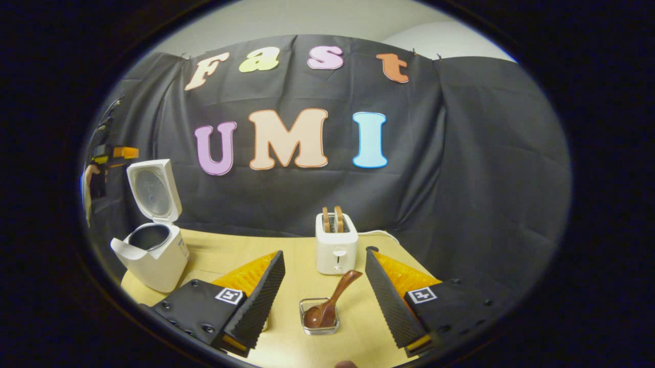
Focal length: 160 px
<question>For a two-finger grasp, how wide is the toaster?</question>
<answer>119 mm</answer>
<question>What depth does the camera see the table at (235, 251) at?</question>
<answer>Close to 544 mm.</answer>
